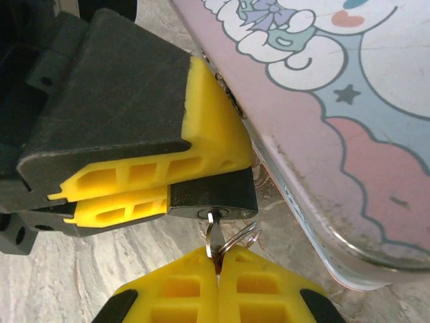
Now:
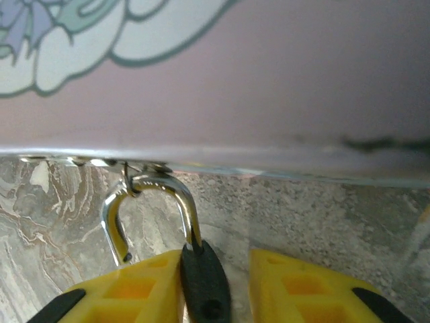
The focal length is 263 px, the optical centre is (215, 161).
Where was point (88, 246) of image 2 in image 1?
[274, 215]
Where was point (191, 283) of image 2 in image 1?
moved
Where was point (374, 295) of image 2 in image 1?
on the gripper
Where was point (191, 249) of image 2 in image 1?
moved
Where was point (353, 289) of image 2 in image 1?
on the gripper
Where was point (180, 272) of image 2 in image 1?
on the gripper
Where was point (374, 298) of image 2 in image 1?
on the gripper
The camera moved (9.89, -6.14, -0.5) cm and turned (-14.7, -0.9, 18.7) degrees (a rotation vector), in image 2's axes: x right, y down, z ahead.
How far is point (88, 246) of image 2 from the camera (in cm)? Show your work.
Same point in image 1: (274, 215)
Lens distortion: small
With the camera's turn undone = (274, 215) rotated by (14.7, 0.9, -18.7) degrees = (281, 126)
Shift in x = 281 - 88 = 193 px
Pixels from centre = 281 - 215 = 66 px
Depth = (focal length * move right - pixels from centre * move ahead) / shift = (263 * 9.89 - 66 * (-0.5)) / 193 = (2601.07 - (-33)) / 193 = 2634.07 / 193 = 13.6 cm
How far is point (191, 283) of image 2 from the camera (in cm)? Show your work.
Same point in image 1: it moved, so can't triangulate
Estimated depth ≈ 8.0 cm
